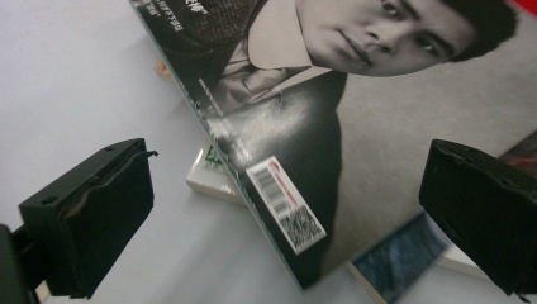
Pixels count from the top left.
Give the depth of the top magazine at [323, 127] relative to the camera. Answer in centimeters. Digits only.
13.0

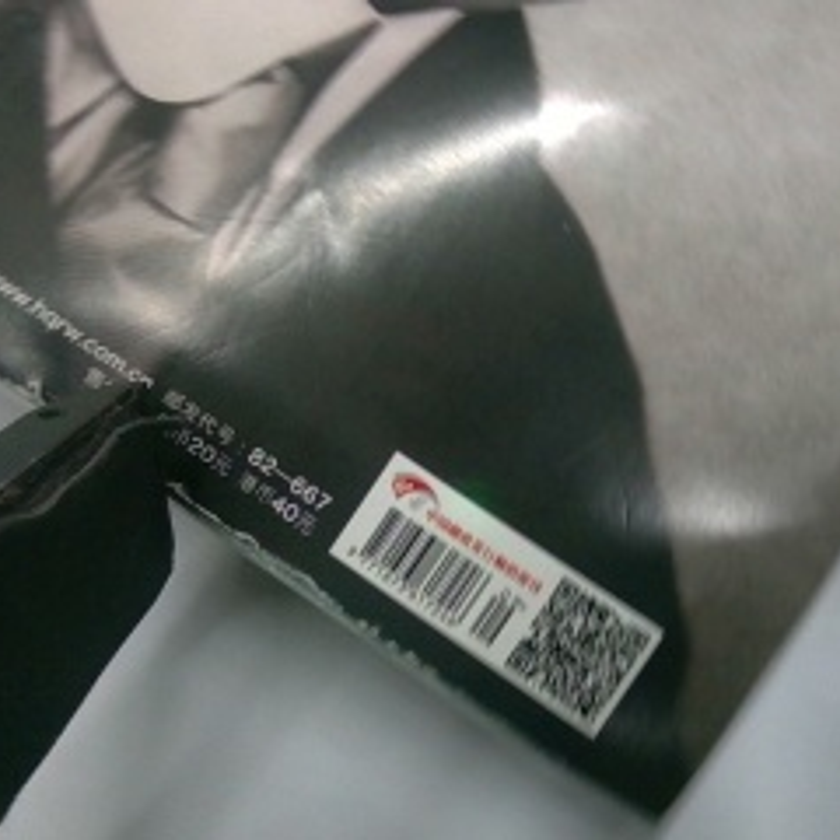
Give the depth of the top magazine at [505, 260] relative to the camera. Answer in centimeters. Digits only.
9.1

